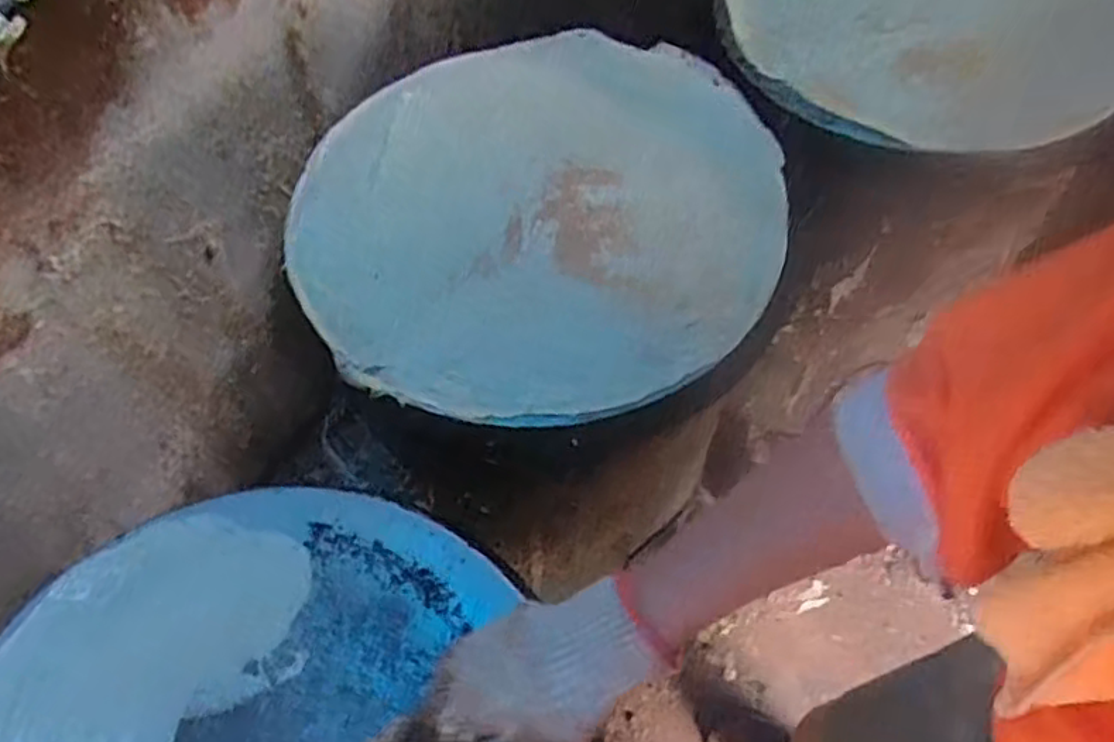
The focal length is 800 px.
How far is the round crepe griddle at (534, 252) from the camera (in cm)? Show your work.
Edge pixels: (283, 231), (788, 227)
True size: about 38.2 cm
Apparent size = sqrt((788 - 283)^2 + (231 - 227)^2) = 505 px
Distance from the camera = focal length * true size / apparent size = 800 * 38.2 / 505 = 60.5 cm
